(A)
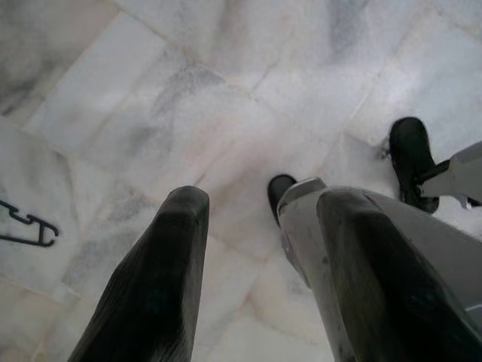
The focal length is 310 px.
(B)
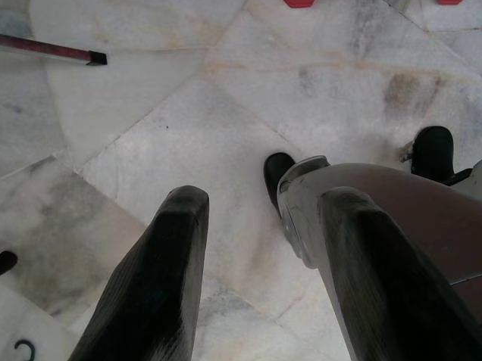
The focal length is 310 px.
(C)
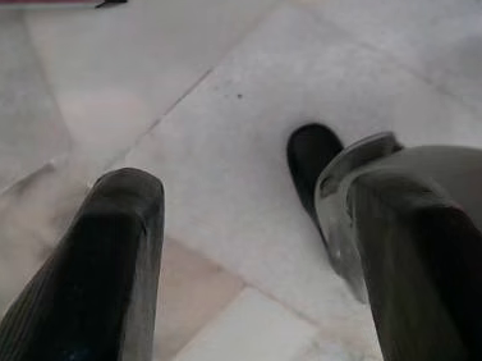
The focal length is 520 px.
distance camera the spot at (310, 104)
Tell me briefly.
Maybe 0.613 metres.
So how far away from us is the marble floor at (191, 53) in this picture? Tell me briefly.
Close to 0.607 metres.
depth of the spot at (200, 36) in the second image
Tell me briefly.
Somewhere near 0.603 metres.
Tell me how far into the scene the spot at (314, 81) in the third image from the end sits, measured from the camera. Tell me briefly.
0.599 metres.
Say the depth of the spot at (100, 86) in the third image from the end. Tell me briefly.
Maybe 0.615 metres.
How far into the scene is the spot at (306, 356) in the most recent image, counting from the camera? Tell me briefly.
0.673 metres, roughly.
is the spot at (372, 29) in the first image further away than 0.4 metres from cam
yes
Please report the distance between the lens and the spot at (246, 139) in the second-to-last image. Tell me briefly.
Looks like 0.622 metres.
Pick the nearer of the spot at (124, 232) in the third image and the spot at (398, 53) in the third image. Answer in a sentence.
The spot at (124, 232) in the third image is closer to the camera.
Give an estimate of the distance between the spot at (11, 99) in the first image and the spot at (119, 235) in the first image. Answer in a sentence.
My estimate is 0.355 metres.
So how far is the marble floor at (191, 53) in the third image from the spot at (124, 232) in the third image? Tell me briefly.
Approximately 0.561 metres.
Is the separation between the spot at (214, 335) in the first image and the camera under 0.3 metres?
no
